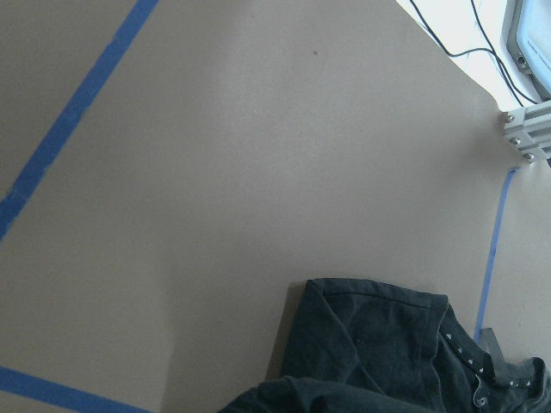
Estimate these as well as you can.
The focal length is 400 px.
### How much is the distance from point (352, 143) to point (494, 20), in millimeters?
558 mm

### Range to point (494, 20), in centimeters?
69.9 cm

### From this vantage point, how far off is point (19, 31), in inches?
8.4 in

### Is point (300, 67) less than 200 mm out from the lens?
no

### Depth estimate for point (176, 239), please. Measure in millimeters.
245 mm

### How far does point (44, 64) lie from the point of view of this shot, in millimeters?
218 mm

